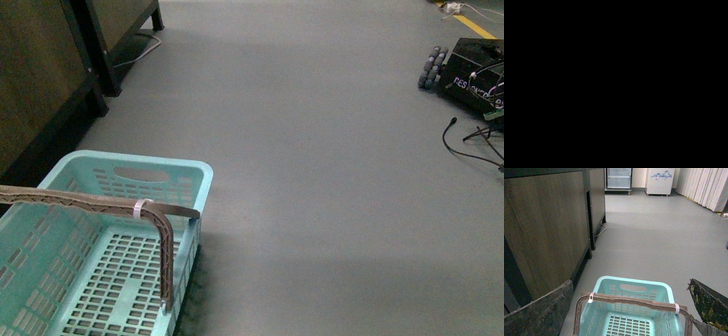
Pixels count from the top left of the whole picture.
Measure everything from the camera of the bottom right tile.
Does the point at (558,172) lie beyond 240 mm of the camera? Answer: yes
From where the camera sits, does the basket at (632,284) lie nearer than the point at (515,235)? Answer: no
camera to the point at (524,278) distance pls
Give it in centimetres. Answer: 36.7 cm
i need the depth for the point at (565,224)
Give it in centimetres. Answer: 62.4 cm
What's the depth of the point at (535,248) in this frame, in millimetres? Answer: 414 mm
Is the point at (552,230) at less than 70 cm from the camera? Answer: yes
